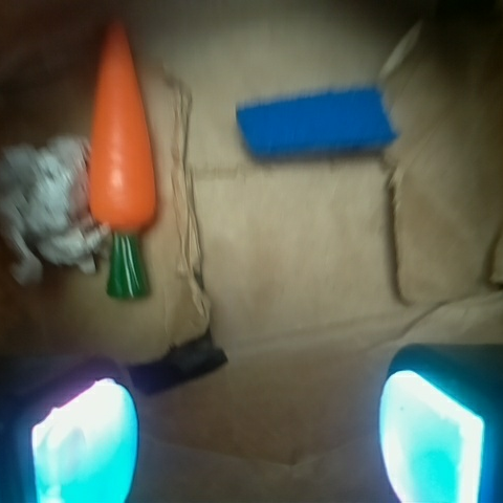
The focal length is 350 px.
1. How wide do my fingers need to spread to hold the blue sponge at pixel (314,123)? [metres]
Looks like 0.028 metres.
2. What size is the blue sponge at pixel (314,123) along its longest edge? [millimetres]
68 millimetres.
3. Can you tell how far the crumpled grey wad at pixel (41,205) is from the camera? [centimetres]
Somewhere near 13.7 centimetres.
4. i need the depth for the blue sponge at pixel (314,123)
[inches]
6.1 inches, roughly.
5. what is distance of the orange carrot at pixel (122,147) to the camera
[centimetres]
About 15.0 centimetres.
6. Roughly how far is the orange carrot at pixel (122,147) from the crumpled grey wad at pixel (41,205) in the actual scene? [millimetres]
Estimated: 42 millimetres.
